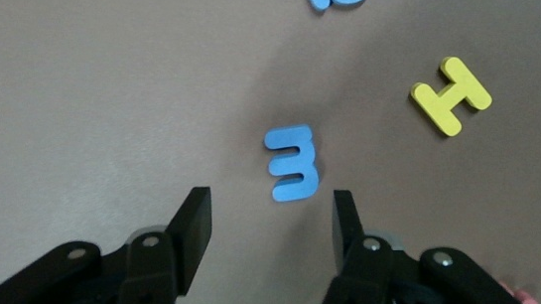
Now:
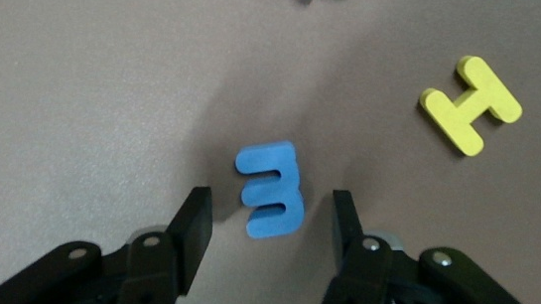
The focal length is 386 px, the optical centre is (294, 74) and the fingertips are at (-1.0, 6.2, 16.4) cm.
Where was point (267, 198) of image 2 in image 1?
[289, 169]
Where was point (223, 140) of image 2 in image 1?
[254, 123]
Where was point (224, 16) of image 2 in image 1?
[256, 24]
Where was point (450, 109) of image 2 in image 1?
[434, 99]
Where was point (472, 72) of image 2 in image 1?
[451, 69]
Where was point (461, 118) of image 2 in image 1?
[443, 106]
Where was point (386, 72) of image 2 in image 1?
[383, 69]
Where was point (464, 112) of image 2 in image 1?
[445, 101]
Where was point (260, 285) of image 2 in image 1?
[283, 243]
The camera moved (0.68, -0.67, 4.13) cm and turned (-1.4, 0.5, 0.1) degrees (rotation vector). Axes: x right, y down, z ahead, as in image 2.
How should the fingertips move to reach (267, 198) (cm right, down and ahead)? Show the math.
Same point in image 1: (289, 169)
Lens distortion: small
Corrected for the turn = (289, 169) rotated by (1.4, -0.5, -0.1) degrees = (286, 159)
Disparity in y = 159 - 198 = -39 px
Pixels from centre = 159 - 74 = 85 px
Depth = (focal length · move down - pixels from centre · move ahead) / disparity = (386 · (-0.67) - 85 · 4.13) / (-39) = (-258.62 - 351.05) / (-39) = -609.67 / (-39) = 15.6 cm
Right of the camera = (x - centre x) · depth / focal length = (267 - 294) · 15.6 / 386 = -1.1 cm
Down from the camera = (y - centre y) · depth / focal length = (198 - 74) · 15.6 / 386 = 5.0 cm
From the fingertips = (right, down, depth) - fingertips = (-1.1, 5.0, 15.6) - (-1.0, 6.2, 16.4) = (-0.1, -1.2, -0.8) cm
Between the fingers? maybe
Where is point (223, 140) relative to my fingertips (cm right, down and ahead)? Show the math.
Same point in image 1: (254, 123)
Lens distortion: small
Corrected for the turn = (254, 123) rotated by (1.4, -0.5, -0.1) degrees = (251, 114)
Disparity in x = 251 - 223 = 28 px
Pixels from centre = 251 - 294 = -43 px
Depth = (focal length · move right - pixels from centre · move ahead) / disparity = (386 · 0.68 - (-43) · 4.13) / 28 = (262.48 - (-177.59)) / 28 = 440.07 / 28 = 15.7 cm
Right of the camera = (x - centre x) · depth / focal length = (223 - 294) · 15.7 / 386 = -2.9 cm
Down from the camera = (y - centre y) · depth / focal length = (140 - 74) · 15.7 / 386 = 2.7 cm
From the fingertips = (right, down, depth) - fingertips = (-2.9, 2.7, 15.7) - (-1.0, 6.2, 16.4) = (-1.9, -3.5, -0.7) cm
Between the fingers? no
